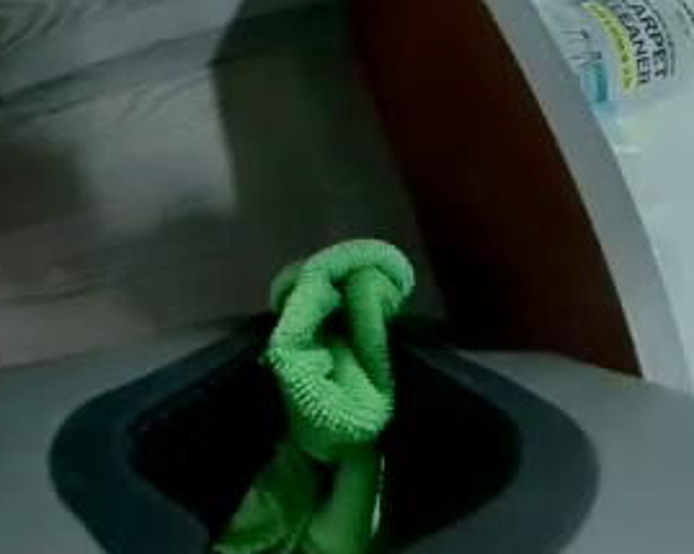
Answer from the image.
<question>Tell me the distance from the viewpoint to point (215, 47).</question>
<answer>Maybe 17.8 cm.</answer>
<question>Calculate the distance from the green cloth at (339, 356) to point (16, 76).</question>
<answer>They're about 20.8 cm apart.</answer>
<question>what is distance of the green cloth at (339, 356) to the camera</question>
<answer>9.7 cm from the camera.</answer>
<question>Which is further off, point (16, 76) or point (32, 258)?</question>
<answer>Looks like point (32, 258).</answer>
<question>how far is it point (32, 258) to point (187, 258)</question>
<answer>Around 9.8 cm.</answer>
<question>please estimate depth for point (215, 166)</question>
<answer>Point (215, 166) sits about 19.5 cm away.</answer>
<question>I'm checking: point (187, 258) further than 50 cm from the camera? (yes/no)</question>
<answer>no</answer>
